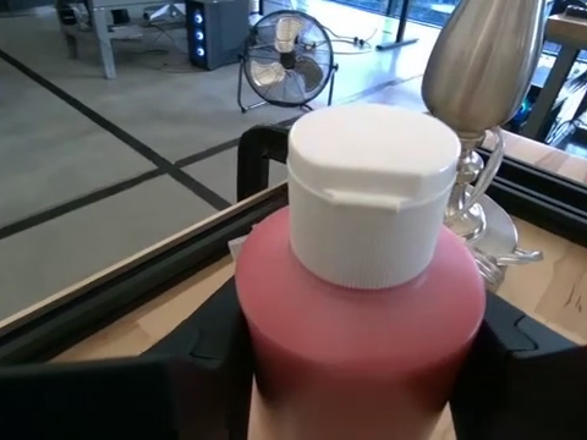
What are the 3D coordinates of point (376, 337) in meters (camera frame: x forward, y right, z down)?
(0.064, 0.013, 0.019)

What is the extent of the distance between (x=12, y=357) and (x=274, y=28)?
2.60 metres

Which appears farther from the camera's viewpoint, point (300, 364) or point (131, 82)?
point (131, 82)

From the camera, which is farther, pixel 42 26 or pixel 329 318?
pixel 42 26

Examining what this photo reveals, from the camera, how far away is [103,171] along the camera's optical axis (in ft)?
6.22

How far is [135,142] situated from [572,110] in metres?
2.33

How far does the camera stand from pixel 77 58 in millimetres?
3205

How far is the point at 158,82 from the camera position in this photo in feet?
9.43

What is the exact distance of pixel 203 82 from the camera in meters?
2.94

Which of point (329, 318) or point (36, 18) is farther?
point (36, 18)

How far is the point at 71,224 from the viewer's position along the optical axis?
1577mm

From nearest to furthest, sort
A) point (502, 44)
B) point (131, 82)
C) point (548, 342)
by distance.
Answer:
point (548, 342)
point (502, 44)
point (131, 82)

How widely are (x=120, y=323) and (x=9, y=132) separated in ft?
8.04

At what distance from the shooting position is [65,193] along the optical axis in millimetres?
1741

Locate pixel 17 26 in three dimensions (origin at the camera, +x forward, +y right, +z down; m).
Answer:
(3.853, -2.661, -1.870)

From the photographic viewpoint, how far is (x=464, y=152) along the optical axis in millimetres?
243

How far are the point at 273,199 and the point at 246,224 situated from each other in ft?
0.14

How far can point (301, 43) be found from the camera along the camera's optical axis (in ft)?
8.06

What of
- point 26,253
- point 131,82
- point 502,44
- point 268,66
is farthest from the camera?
point 131,82

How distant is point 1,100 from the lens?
2.48 metres

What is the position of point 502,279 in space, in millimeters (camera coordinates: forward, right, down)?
(267, 143, 41)

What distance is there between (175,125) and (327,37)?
1.08m

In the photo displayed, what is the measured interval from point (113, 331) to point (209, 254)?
75mm
